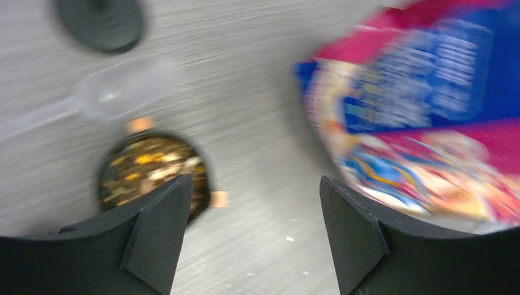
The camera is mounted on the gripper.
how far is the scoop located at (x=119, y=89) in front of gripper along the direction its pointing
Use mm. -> 201
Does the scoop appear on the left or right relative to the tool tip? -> left
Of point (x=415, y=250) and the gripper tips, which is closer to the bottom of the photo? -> point (x=415, y=250)
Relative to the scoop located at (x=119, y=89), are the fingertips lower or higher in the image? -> lower
